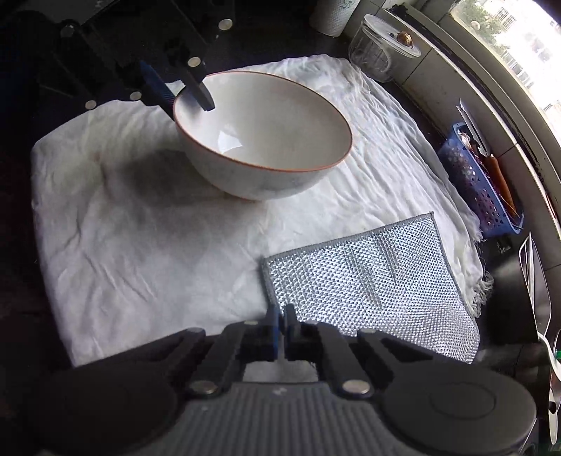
Depth estimate for pixel <221, 328>, please. (Unit: mm) -> Roughly 155 mm
Looking at this photo, what's the depth of pixel <501, 274>? (Unit: mm) -> Roughly 234 mm
Please report the distance between the lens and pixel <332, 290>. (Unit: mm) -> Roughly 183 mm
At what distance from the camera does pixel <130, 324> appear? (Unit: mm) -> Roughly 138 mm
Give the 3D distance separating pixel <221, 328> and pixel <400, 375>. (Unit: mm) -> Roughly 120 mm
Between pixel <130, 324> and pixel <239, 87>, how far is it? (Unit: mm) -> Roughly 174 mm
Relative to the camera, is pixel <239, 87> farther off than pixel <400, 375>? (Y/N) -> Y
